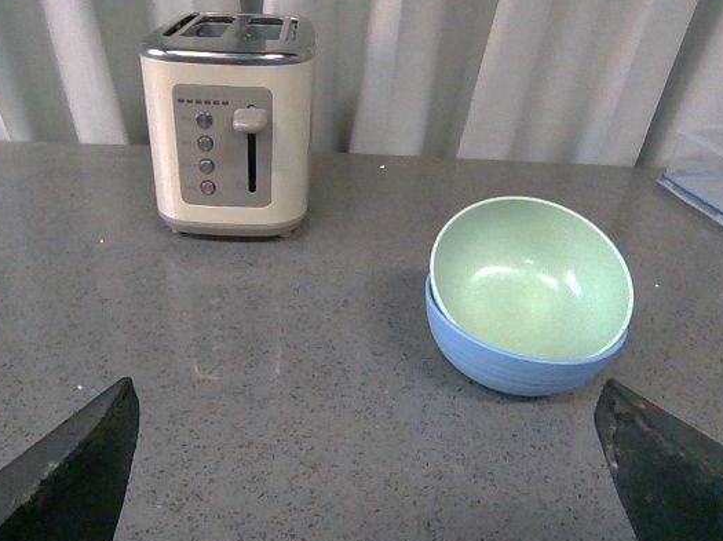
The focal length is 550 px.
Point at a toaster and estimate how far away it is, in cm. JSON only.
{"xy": [226, 76], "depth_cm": 44.9}
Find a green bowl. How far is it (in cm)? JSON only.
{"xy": [529, 278], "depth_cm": 42.9}
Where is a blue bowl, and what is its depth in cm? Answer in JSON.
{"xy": [508, 372], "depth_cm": 33.8}
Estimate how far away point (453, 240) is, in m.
0.401
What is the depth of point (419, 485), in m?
0.311
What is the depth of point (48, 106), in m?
0.773
